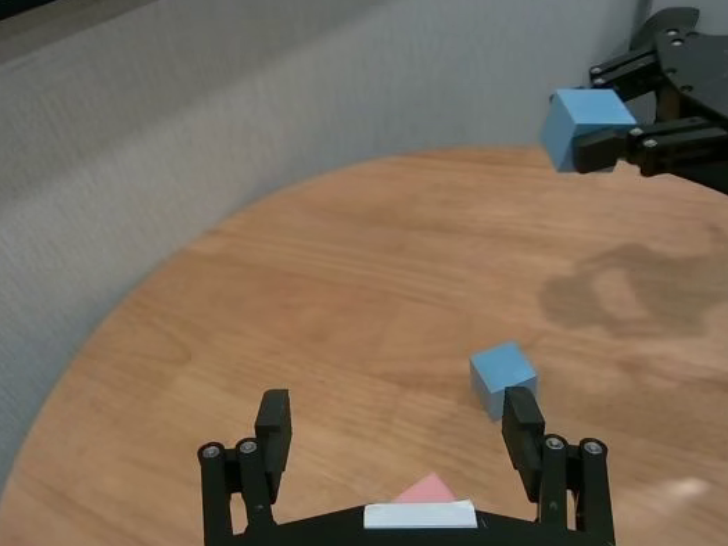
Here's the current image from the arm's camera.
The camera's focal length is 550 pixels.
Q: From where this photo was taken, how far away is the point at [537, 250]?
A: approximately 44.1 centimeters
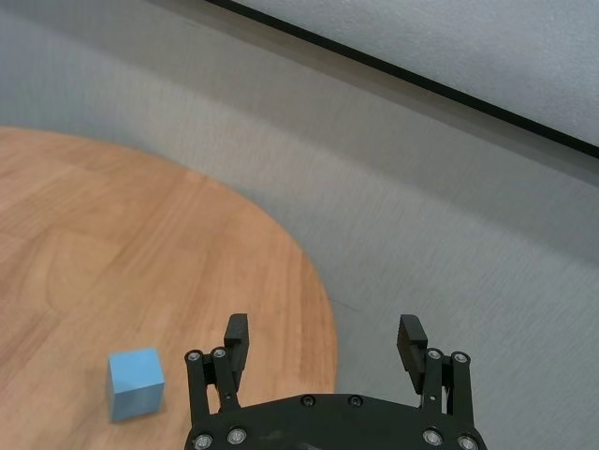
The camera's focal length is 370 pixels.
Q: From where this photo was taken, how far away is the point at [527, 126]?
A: approximately 43.5 centimeters
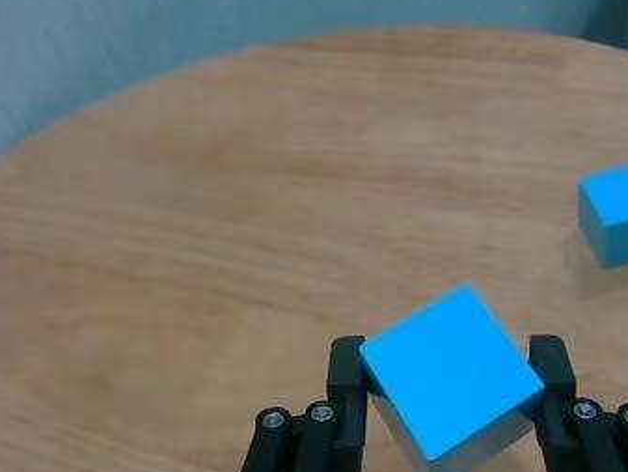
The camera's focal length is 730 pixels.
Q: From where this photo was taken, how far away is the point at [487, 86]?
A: approximately 41.5 centimeters
